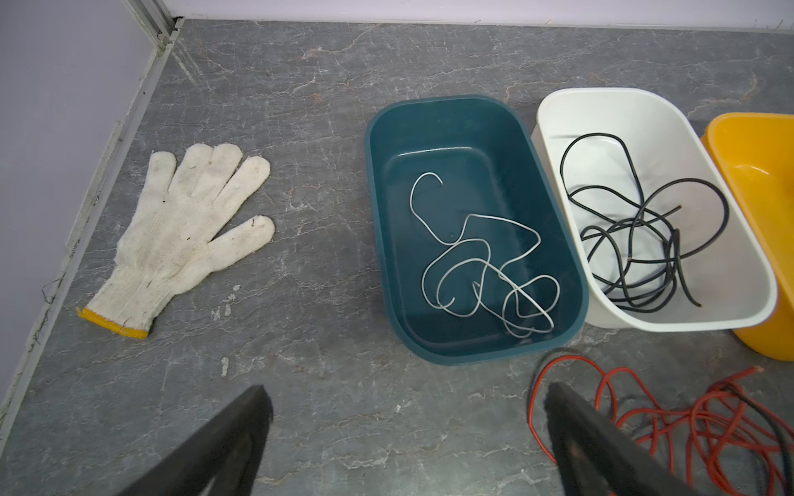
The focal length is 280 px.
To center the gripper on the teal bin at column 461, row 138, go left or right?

right

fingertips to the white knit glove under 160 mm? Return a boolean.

false

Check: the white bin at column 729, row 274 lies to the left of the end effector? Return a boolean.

false

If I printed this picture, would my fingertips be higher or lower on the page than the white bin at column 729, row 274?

lower

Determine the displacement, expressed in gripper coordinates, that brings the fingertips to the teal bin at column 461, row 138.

76 mm to the right; 43 mm up; 291 mm forward

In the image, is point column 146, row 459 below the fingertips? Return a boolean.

true

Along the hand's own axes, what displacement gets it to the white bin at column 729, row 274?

302 mm to the right; 50 mm down; 151 mm forward

